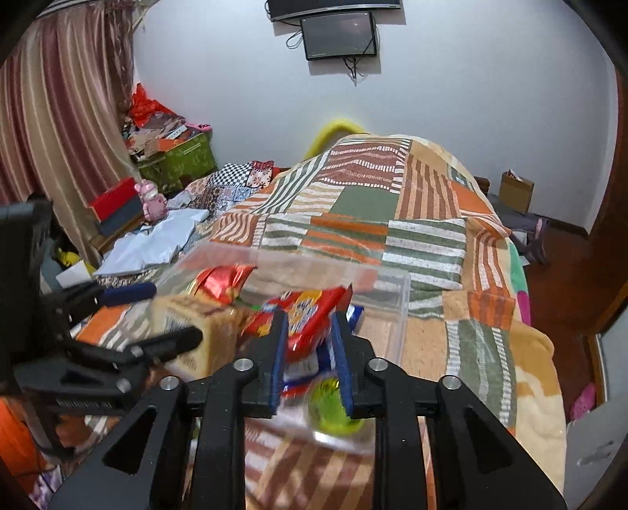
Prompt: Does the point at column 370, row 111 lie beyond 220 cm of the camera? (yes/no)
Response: No.

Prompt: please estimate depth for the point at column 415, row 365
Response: 20.3 cm.

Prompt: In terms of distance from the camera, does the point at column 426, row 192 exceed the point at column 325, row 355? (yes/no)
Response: Yes.

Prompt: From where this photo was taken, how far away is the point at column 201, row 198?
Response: 101.9 cm or so.

